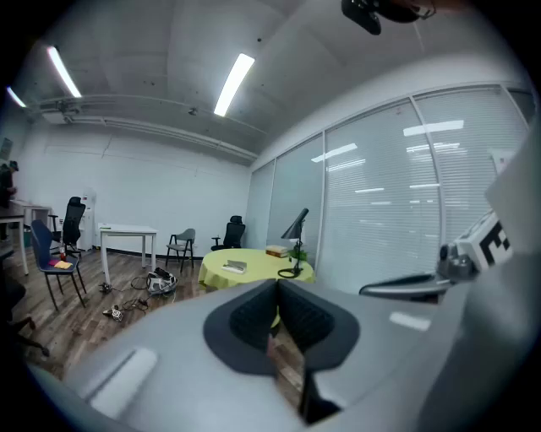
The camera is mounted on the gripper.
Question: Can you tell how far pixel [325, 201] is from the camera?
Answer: 54.1 in

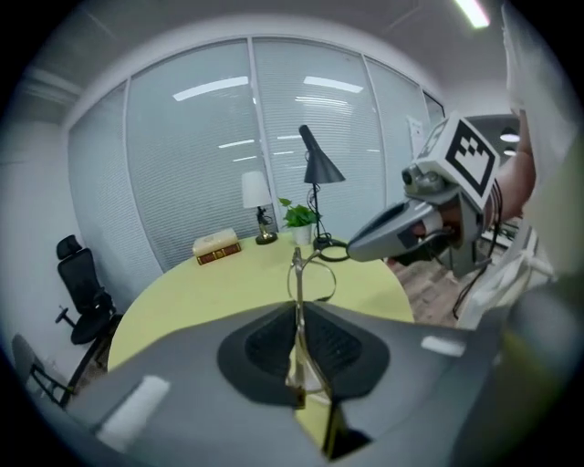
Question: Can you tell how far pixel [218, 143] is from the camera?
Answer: 30.6 in

